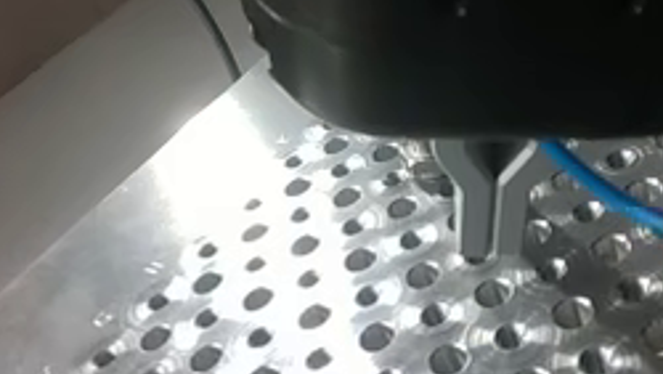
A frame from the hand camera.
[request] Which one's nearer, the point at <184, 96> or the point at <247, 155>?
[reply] the point at <247, 155>
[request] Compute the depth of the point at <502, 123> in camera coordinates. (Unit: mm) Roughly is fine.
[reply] around 86 mm
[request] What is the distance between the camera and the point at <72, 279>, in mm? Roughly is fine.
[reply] around 250 mm
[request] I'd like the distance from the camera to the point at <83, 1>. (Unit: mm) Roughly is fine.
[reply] around 2617 mm
